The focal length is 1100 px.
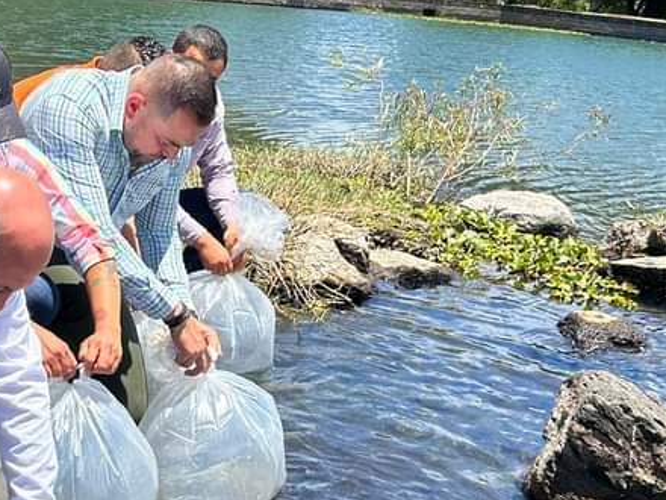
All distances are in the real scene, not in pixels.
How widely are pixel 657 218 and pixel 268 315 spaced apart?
6.50 m

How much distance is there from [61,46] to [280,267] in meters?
15.7

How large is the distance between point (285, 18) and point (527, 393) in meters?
35.4

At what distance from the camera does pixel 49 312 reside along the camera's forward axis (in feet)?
13.0

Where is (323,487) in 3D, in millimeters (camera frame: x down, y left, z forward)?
(1021, 45, 4738)

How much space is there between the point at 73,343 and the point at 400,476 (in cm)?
167

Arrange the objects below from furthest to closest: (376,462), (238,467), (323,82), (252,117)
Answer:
(323,82) → (252,117) → (376,462) → (238,467)

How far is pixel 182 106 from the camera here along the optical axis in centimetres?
410

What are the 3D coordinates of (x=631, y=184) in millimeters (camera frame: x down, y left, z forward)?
(-859, -3955, 15550)

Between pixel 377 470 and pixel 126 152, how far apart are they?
1837 mm

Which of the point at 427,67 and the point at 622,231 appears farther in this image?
the point at 427,67

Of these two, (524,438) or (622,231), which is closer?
(524,438)

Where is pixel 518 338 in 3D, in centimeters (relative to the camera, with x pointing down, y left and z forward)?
(60, -122, 761)

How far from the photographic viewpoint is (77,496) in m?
3.23

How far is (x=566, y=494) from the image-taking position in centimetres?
482

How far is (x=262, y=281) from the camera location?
286 inches

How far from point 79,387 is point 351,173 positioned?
819cm

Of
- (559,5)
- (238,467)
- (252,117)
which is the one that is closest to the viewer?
(238,467)

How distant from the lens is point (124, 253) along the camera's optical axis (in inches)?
160

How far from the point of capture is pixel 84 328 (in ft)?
13.8

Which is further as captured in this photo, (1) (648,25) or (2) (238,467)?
(1) (648,25)

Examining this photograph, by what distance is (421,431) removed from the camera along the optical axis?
560 centimetres

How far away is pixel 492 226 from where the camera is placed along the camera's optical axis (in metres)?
10.5
